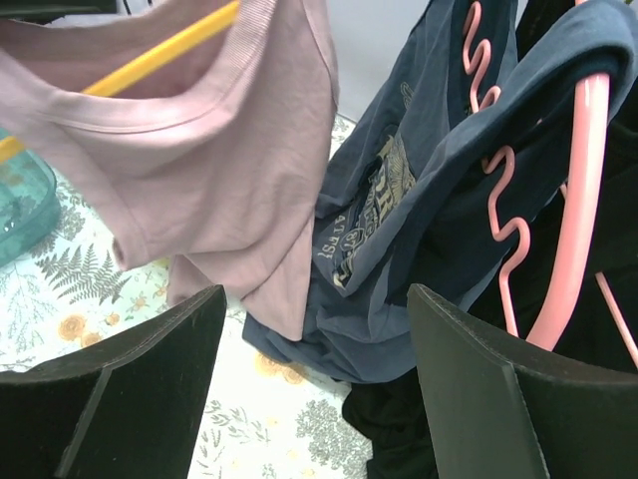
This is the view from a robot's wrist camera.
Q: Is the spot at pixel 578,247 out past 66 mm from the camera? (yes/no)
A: yes
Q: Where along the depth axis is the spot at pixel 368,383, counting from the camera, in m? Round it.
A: 0.48 m
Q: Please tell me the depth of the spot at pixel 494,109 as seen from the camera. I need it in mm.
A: 187 mm
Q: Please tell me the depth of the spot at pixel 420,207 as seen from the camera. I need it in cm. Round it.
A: 26 cm
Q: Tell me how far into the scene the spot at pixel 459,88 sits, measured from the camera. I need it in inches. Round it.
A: 12 in
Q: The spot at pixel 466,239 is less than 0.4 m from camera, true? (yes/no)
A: yes
